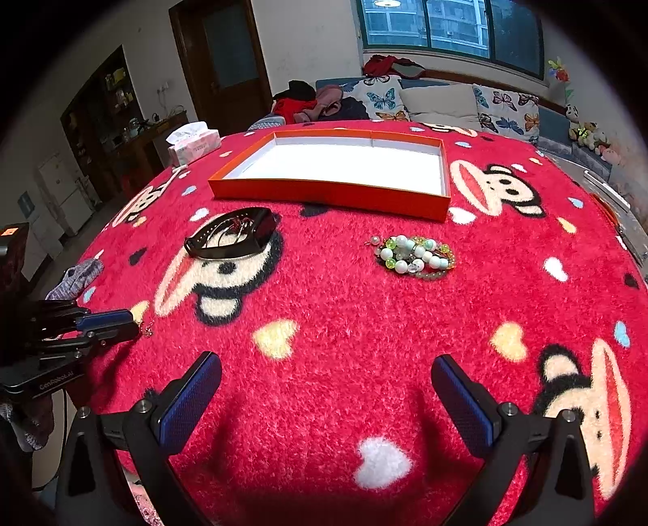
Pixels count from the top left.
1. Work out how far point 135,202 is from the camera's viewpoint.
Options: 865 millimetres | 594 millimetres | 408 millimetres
408 millimetres
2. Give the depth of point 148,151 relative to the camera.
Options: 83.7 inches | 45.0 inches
83.7 inches
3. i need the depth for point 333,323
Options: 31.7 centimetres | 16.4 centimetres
16.4 centimetres
